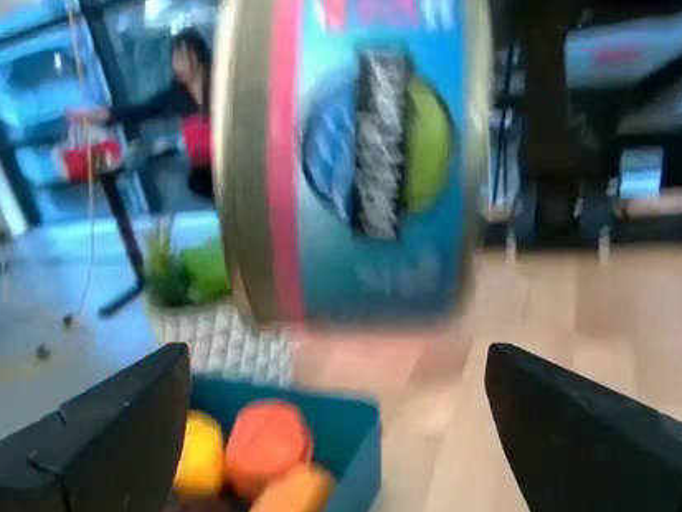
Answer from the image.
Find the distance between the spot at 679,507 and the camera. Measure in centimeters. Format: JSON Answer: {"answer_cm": 6.4}
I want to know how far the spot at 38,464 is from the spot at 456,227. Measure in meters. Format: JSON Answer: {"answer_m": 0.089}
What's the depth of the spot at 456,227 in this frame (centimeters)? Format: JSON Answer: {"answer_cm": 11.6}
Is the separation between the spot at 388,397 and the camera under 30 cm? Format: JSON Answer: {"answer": false}
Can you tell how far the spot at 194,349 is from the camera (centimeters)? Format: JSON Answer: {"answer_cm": 47.1}
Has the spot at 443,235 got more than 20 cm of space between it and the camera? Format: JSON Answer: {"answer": false}
